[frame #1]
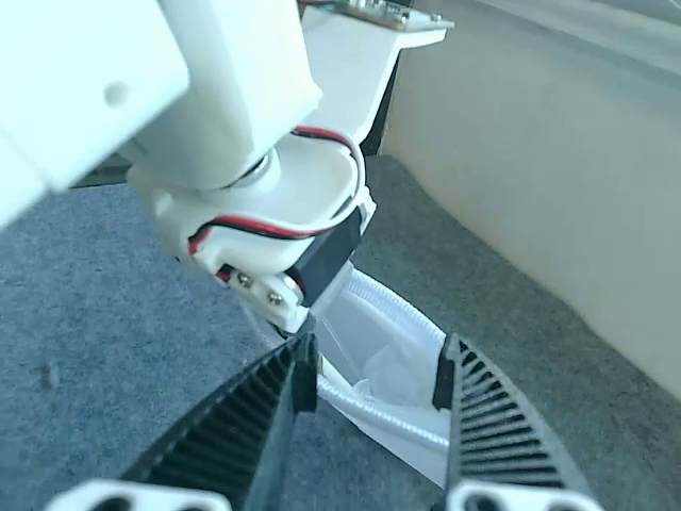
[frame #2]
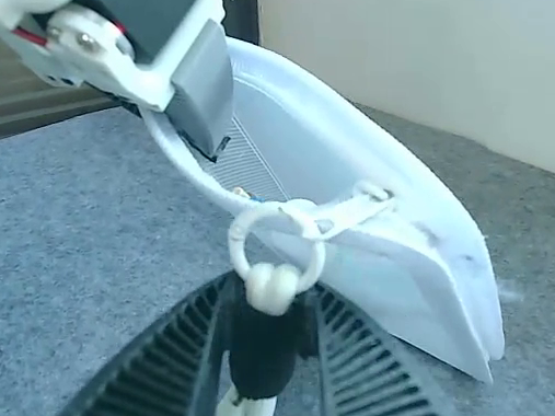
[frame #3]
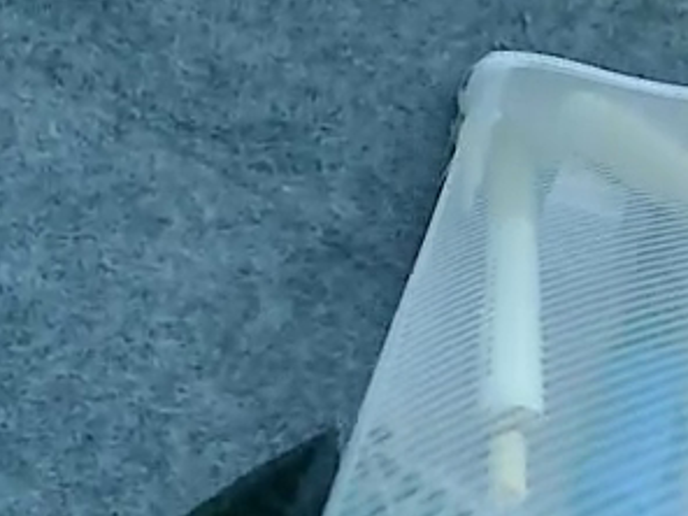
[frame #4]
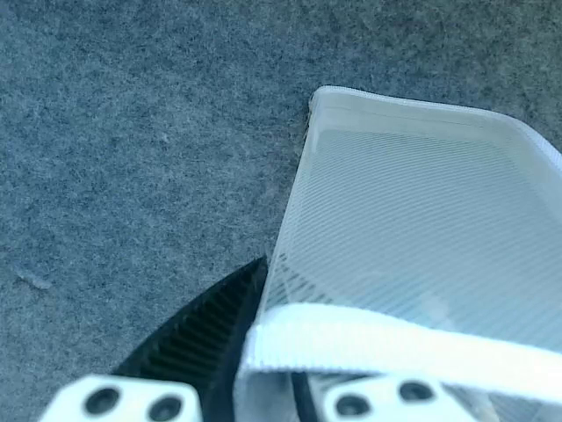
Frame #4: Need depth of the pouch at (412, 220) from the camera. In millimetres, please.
about 227 millimetres
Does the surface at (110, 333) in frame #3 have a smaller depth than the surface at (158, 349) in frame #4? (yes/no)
no
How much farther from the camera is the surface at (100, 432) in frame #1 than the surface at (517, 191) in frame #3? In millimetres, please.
54 millimetres
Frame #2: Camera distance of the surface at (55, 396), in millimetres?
about 267 millimetres
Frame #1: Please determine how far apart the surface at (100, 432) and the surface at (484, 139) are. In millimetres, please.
about 468 millimetres
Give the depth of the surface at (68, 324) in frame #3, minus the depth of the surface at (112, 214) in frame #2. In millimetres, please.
-151 millimetres
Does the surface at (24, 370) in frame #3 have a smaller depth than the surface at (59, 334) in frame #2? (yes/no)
yes
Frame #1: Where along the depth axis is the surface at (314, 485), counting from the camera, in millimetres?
about 304 millimetres
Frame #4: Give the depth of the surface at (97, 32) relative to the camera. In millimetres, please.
about 254 millimetres
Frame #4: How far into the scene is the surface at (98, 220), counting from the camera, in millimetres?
about 260 millimetres
